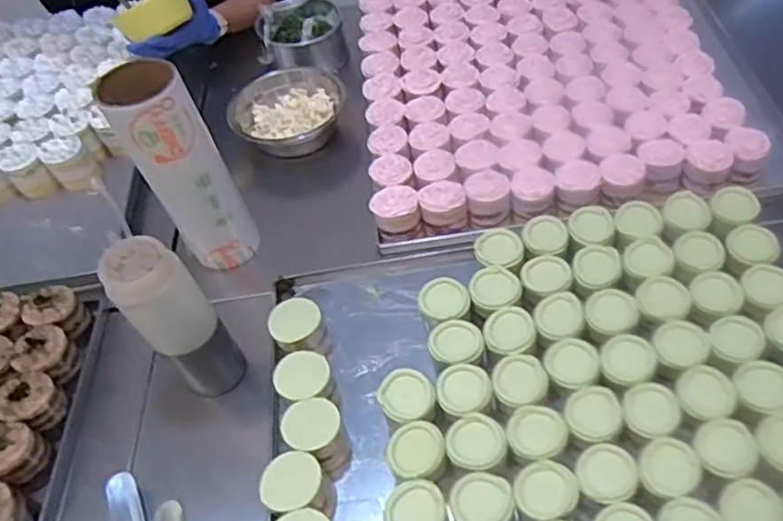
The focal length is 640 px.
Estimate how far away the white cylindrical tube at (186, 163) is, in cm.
76.5
